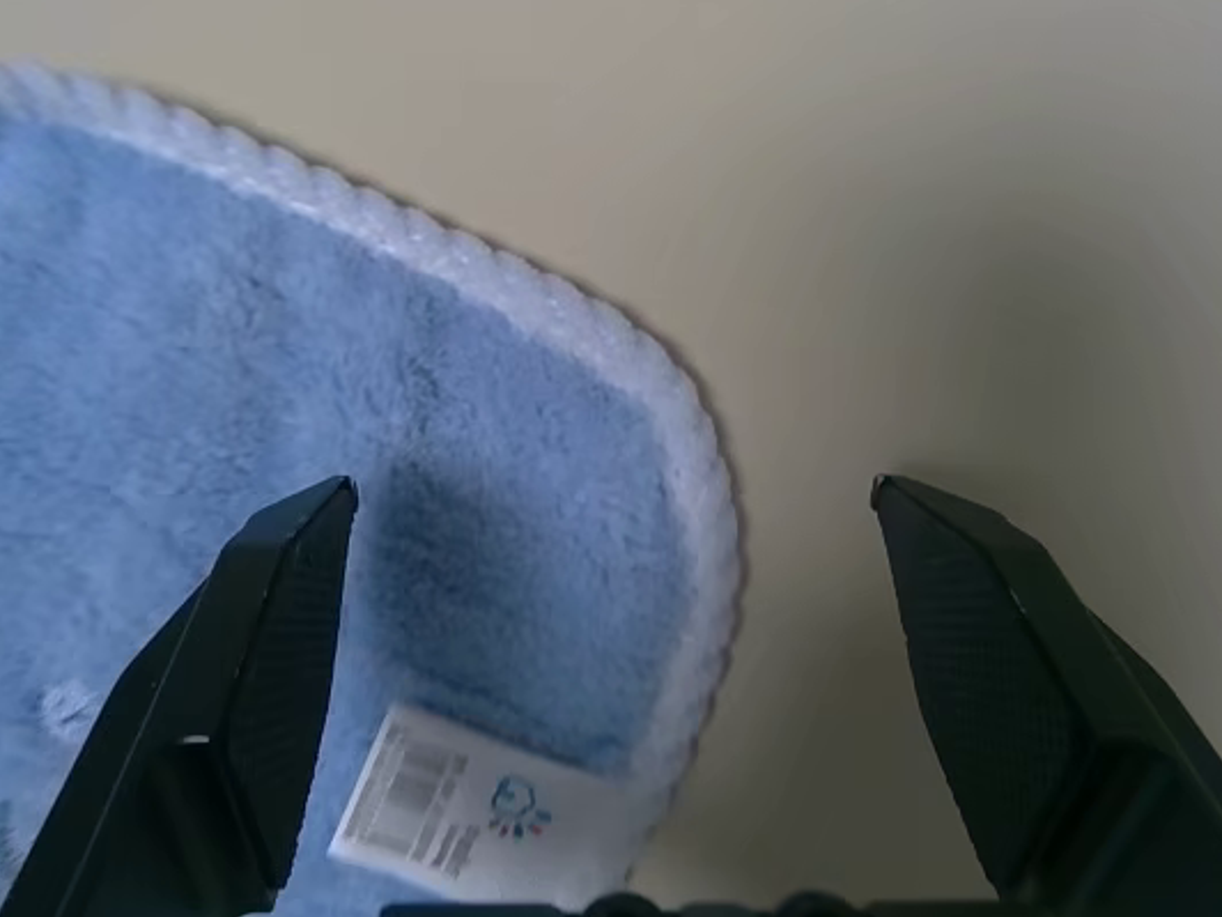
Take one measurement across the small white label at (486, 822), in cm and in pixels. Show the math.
True size ≈ 4.5 cm
Edge pixels: (357, 778), (627, 871)
Apparent size = √((627 − 357)² + (871 − 778)²) = 286 px
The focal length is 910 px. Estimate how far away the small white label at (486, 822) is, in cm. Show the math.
Depth = focal length × true size / apparent size = 910 × 4.5 / 286 = 14.3 cm
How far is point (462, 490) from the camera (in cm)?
14.3
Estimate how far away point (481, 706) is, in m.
0.144
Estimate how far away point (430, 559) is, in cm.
14.3
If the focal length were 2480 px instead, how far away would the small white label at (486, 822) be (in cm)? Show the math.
Depth = focal length × true size / apparent size = 2480 × 4.5 / 286 = 39.0 cm
